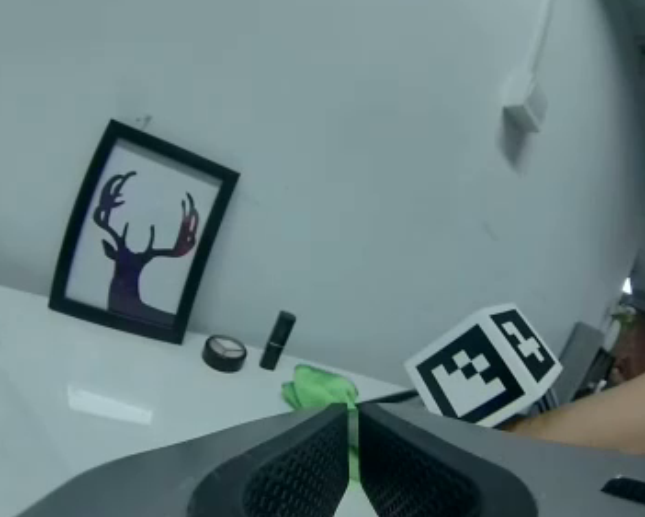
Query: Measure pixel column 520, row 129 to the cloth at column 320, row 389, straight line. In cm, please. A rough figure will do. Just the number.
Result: 61
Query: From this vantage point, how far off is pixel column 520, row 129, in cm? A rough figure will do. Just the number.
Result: 47
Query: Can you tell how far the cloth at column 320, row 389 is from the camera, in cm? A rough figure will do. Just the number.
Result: 28
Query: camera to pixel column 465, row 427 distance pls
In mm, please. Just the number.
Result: 77
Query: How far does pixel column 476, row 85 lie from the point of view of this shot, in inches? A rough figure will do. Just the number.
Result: 16
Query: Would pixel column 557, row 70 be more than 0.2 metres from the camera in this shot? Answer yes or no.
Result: yes
